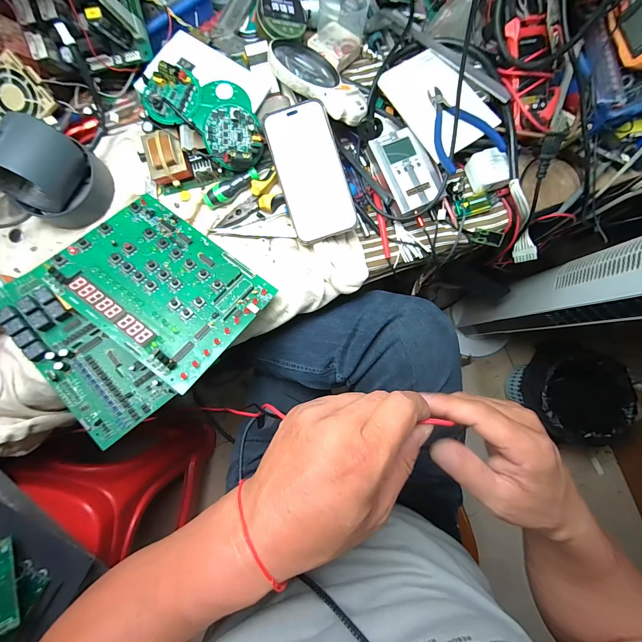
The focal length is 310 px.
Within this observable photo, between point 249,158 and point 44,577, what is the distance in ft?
2.307

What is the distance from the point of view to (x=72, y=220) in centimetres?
39.8

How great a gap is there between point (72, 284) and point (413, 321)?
387mm

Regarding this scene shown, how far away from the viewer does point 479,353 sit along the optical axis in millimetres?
1029

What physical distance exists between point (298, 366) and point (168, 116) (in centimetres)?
35.8

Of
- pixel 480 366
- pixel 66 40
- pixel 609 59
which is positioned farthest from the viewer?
pixel 480 366

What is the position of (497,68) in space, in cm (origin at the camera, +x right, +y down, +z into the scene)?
(22.1, -31.6, 38.2)

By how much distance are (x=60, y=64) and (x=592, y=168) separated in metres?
0.691

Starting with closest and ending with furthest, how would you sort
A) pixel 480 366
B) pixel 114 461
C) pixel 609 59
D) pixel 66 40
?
pixel 66 40 < pixel 609 59 < pixel 114 461 < pixel 480 366

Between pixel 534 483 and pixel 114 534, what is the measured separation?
0.740 meters

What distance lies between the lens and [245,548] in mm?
176

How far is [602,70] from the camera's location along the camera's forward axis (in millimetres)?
372

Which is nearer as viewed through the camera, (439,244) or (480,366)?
(439,244)

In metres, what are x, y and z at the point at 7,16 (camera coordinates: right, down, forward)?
(-0.340, -0.329, 0.331)

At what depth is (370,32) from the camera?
16.42 inches

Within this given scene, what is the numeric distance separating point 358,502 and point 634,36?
578 mm

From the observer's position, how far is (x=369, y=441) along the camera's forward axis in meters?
0.166

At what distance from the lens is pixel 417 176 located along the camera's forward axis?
39.2 cm

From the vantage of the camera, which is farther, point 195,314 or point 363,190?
point 363,190

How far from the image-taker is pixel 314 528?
0.164 metres

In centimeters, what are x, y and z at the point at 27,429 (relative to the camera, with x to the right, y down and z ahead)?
(-38.0, 14.1, 39.7)

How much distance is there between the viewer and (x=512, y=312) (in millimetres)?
713

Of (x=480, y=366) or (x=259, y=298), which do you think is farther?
(x=480, y=366)
